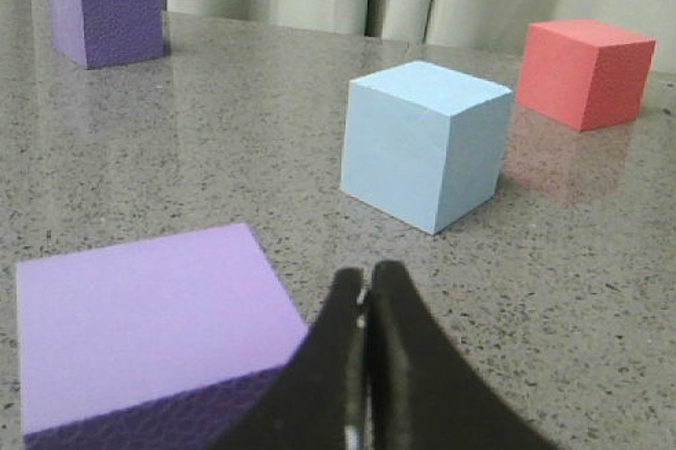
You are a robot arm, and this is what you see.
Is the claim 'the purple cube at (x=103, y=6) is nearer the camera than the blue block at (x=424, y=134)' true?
no
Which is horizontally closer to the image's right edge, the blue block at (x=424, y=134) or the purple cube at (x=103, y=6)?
the blue block
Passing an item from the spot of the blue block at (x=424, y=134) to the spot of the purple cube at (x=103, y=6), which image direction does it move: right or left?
left
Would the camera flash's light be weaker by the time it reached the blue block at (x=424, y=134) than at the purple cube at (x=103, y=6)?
no
